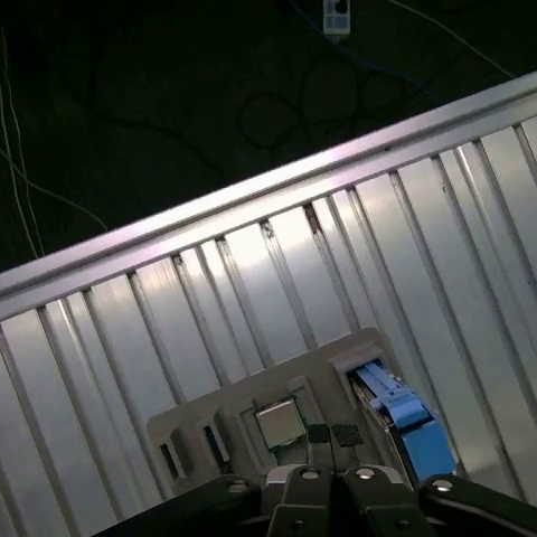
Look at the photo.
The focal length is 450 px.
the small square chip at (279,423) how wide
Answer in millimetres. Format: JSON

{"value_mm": 34}

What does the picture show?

A black gripper is over a grey tray holding a small square metallic part and a blue part, on a ridged metal surface.

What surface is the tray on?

It is on a silver metal surface with long parallel grooves.

